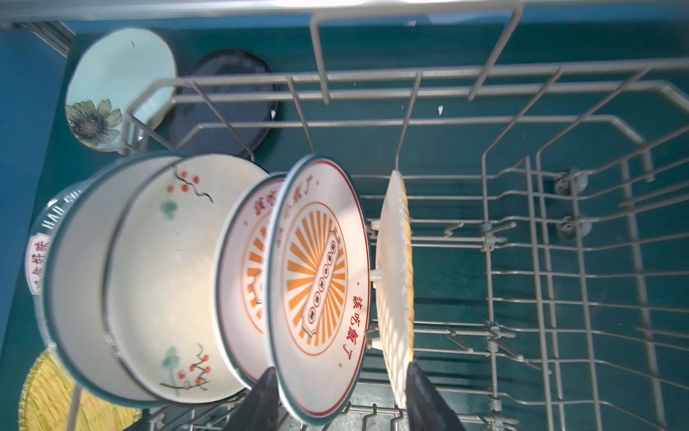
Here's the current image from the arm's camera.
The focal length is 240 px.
- To set a cup down right next to the white sunburst plate @ column 240, row 274, which side of the image should it go on, left or right?
= left
- Would the cream blossom plate @ column 161, row 258 be right of centre in a horizontally flipped copy of this image?
= yes
- If you were aiming the camera, would you swing it left or right to put the white sunburst plate @ column 240, row 274 dead centre?
= left
- If this photo were placed immediately to the left of another photo, would the cream blossom plate @ column 161, row 258 be closer to the join than to this photo's outer edge?
= no
